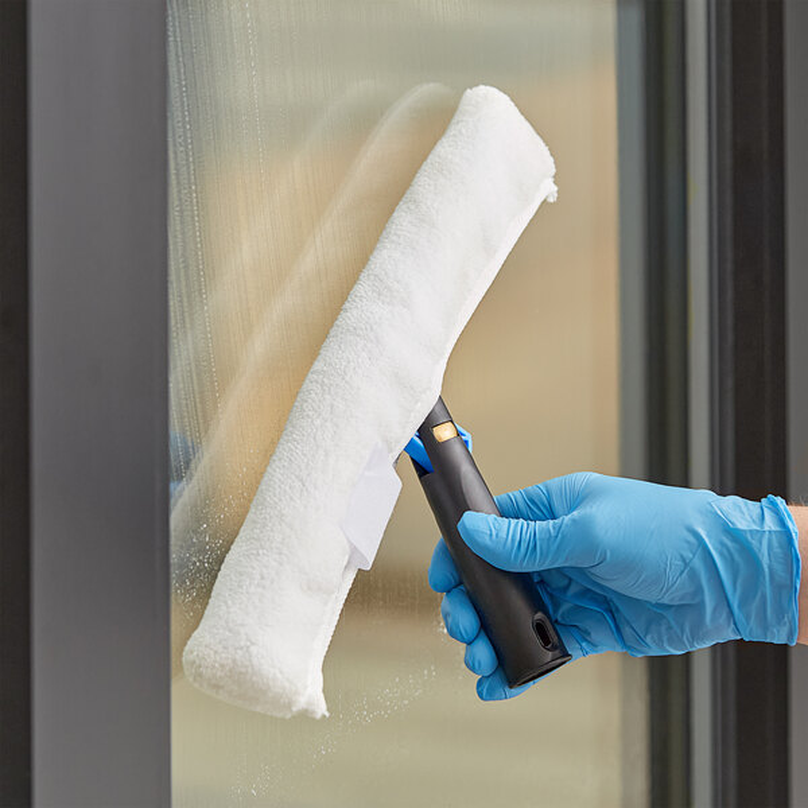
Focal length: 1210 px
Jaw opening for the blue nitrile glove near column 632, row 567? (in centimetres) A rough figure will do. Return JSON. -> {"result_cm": 10}
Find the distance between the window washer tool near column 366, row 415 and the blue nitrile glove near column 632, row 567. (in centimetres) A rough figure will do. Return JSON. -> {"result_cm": 19}
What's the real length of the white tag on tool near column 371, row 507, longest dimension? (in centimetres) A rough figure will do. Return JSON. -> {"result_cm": 6}
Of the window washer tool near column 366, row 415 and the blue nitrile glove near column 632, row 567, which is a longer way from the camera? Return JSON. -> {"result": "blue nitrile glove"}
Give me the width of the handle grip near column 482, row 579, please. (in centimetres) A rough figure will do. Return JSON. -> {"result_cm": 4}
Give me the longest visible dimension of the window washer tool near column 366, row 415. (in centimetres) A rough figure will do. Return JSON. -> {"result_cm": 32}
